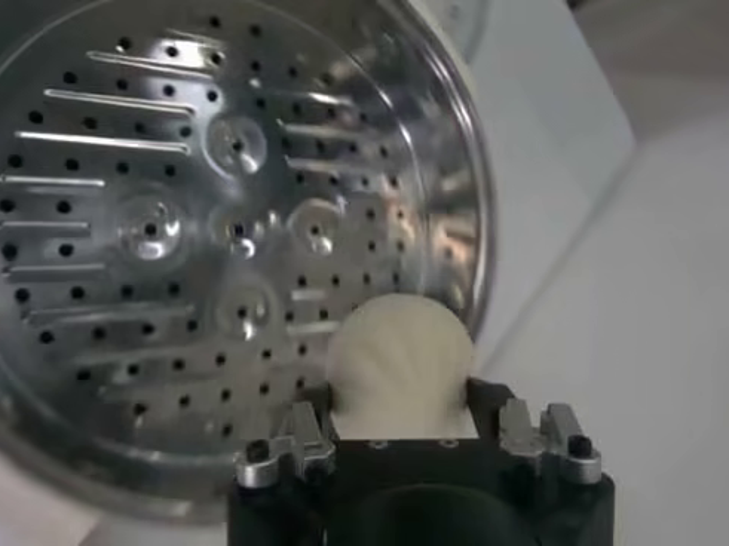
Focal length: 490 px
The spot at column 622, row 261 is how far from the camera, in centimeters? About 59.0 centimeters from the camera.
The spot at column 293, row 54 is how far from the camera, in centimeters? About 32.5 centimeters from the camera.
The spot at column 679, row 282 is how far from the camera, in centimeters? About 51.8 centimeters from the camera.
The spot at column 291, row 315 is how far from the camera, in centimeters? About 32.8 centimeters from the camera.
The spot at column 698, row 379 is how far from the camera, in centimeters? About 43.4 centimeters from the camera.
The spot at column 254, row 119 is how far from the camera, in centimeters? About 31.5 centimeters from the camera.
